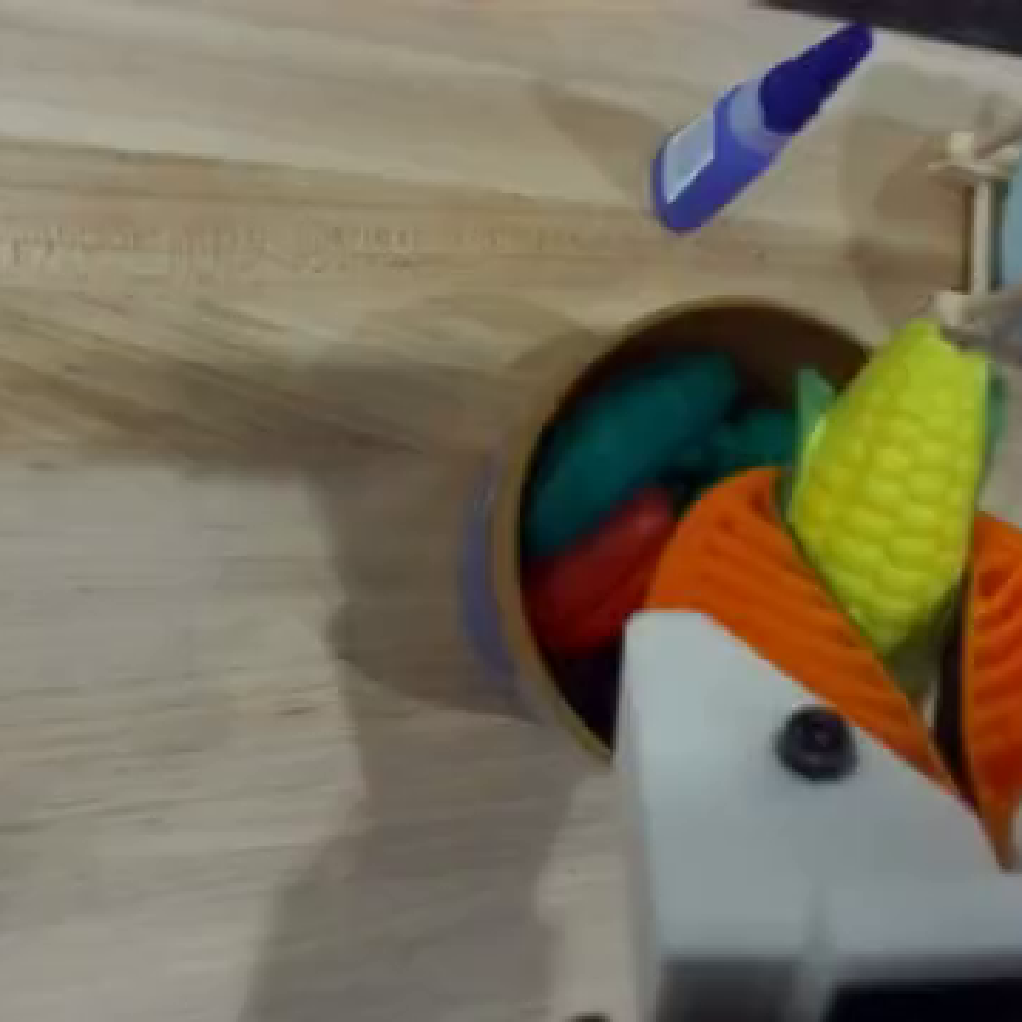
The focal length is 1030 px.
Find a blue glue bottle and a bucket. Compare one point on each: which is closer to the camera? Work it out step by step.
Blue glue bottle: at (759, 120), depth ≈ 34.6 cm
Bucket: at (506, 603), depth ≈ 26.1 cm
Depths: 26.1 < 34.6
Closer: bucket
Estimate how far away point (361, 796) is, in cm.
33.2
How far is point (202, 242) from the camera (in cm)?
34.3
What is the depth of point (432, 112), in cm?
38.1
